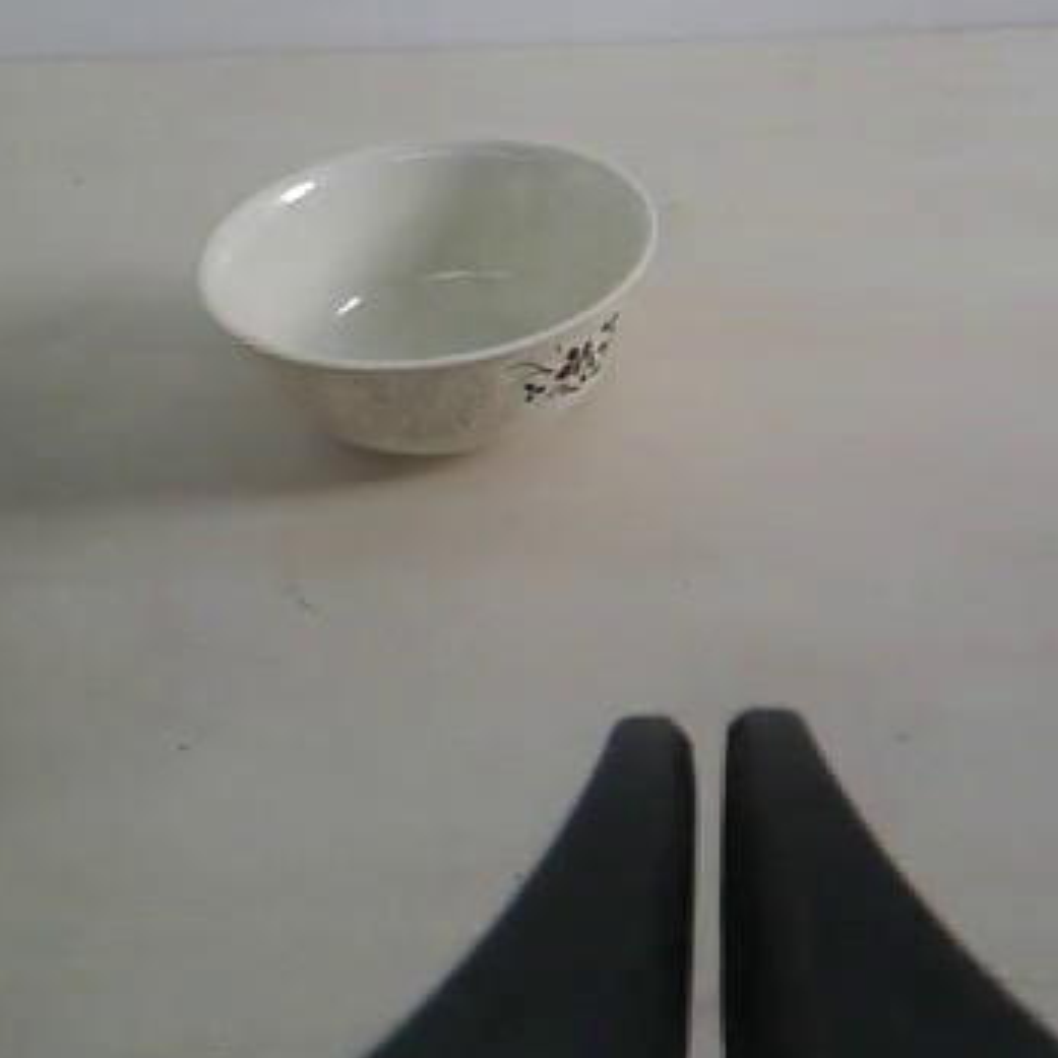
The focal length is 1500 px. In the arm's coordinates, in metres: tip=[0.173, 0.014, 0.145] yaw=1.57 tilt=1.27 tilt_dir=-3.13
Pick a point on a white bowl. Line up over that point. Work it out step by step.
White bowl: pixel (434, 291)
Where the gripper would land: below the image
Offset right in the image ≈ -0.090 m
Offset up in the image ≈ 0.324 m
Image right, in the arm's axes = (cos(yaw), sin(yaw)) = (cos(1.57), sin(1.57)) = (0.001, 1.000)
Image up, in the arm's axes = (-sin(yaw), cos(yaw)) = (-1.000, 0.001)
Move = offset right × image right + offset up × image up = -0.090 × (0.001, 1.000) + 0.324 × (-1.000, 0.001) = (-0.324, -0.090) m
Target = tip + move = (0.173, 0.014) + (-0.324, -0.090) = (-0.151, -0.076) m
Distance to move = √((-0.324)² + (-0.090)²) = 0.336 m
Lined up already (within 0.02 m)? 0.336 ≥ 0.02, so no
